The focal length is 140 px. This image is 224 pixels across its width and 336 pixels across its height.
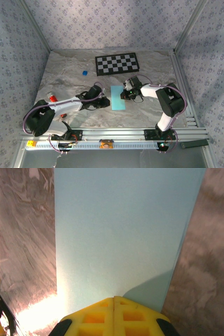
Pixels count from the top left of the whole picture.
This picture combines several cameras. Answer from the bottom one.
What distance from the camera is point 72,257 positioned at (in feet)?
0.39

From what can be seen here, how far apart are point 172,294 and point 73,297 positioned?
0.307 feet

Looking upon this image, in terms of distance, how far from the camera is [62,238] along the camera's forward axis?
4.86 inches

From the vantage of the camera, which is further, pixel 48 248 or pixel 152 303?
pixel 48 248

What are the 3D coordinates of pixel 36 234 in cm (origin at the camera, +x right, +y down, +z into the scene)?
(-8.7, -2.1, 15.6)

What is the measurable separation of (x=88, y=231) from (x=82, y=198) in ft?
0.08

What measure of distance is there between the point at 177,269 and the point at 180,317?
0.03 meters

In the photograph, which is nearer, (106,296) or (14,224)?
(106,296)

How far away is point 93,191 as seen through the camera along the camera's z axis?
90mm

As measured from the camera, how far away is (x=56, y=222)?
4.90 inches

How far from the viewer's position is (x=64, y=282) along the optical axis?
0.14m

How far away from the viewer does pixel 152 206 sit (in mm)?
68

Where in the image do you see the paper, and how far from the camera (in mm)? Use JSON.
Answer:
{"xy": [122, 227], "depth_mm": 81}

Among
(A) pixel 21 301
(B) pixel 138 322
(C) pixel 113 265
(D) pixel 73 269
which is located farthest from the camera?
(A) pixel 21 301

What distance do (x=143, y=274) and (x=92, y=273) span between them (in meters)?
0.04

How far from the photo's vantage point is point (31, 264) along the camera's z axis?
0.18m

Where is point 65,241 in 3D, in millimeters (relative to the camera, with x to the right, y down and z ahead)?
(-42, -9, 121)

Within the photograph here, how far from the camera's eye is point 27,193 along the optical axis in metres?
0.15
